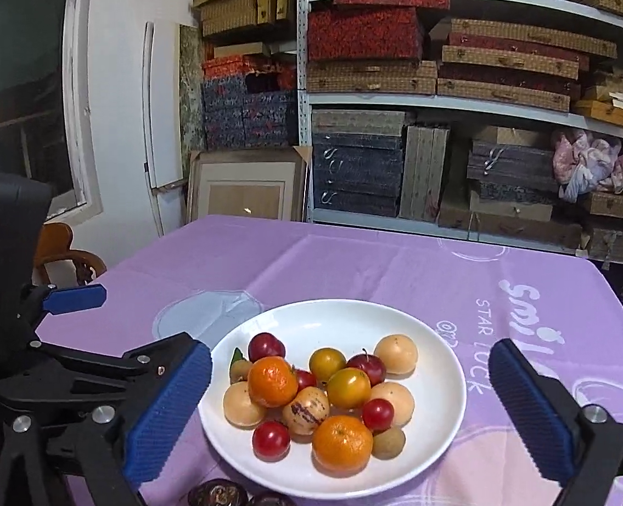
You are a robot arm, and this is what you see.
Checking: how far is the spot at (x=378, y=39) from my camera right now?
Approximately 1.020 m
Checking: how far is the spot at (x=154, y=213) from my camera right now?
Approximately 1.524 m
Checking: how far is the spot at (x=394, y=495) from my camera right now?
Approximately 0.213 m
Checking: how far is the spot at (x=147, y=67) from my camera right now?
Approximately 1.259 m
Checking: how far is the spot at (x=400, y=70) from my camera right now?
Approximately 1.102 m
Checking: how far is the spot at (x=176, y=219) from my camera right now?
Approximately 1.659 m
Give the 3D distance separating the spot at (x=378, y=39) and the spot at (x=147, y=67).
Approximately 1.036 m
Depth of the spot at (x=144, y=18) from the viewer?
Approximately 1.147 m
